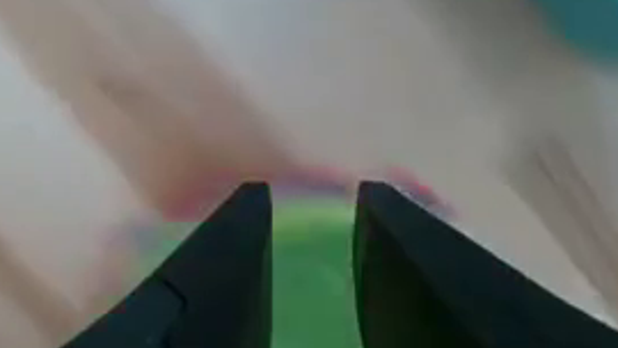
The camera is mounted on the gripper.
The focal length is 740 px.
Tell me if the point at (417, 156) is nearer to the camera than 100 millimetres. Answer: no
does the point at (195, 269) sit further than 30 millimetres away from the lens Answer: yes
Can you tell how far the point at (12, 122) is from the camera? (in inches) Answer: ~7.6 inches
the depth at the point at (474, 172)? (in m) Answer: ~0.238 metres
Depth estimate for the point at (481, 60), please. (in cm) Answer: ~23.7 centimetres
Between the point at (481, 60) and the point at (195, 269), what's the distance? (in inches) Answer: ~7.1 inches
